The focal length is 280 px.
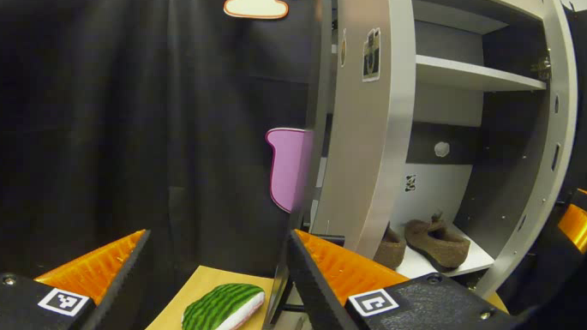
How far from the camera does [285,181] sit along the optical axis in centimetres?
74.7

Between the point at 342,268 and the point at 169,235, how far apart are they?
0.73m

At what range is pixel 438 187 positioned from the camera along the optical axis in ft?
2.33

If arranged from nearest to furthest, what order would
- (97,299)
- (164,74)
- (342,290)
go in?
(97,299) → (342,290) → (164,74)

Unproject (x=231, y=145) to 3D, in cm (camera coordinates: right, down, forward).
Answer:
(-16.7, -6.0, 73.3)

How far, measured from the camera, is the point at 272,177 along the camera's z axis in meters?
0.75

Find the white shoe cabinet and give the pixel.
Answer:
(479, 75)

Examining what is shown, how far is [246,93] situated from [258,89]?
1.33 inches

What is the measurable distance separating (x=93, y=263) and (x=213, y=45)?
69.7 centimetres

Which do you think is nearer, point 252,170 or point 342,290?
point 342,290

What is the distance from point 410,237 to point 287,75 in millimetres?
572

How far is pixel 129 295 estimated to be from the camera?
9.2 centimetres

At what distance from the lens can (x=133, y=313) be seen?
91 mm

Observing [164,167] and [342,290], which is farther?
[164,167]

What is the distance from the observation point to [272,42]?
64.7 centimetres

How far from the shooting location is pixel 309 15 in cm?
62.7

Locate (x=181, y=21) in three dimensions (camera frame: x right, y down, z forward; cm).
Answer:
(-29.2, -44.0, 60.4)

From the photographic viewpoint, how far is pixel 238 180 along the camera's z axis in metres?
0.77
